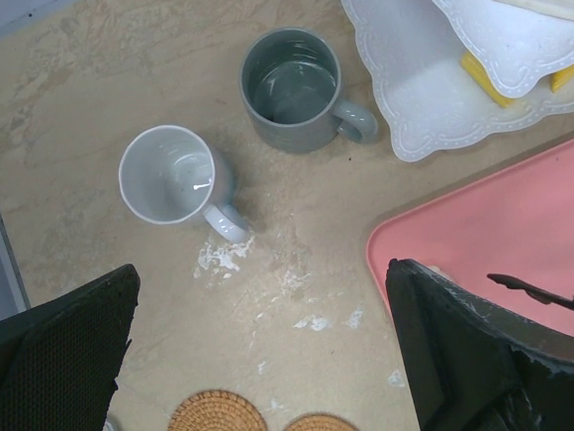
Find: distance between gripper tips and the grey mug at x=277, y=66.
12.1 in.
Is the white mug at x=175, y=175 leftwards compared to the claw?
Yes.
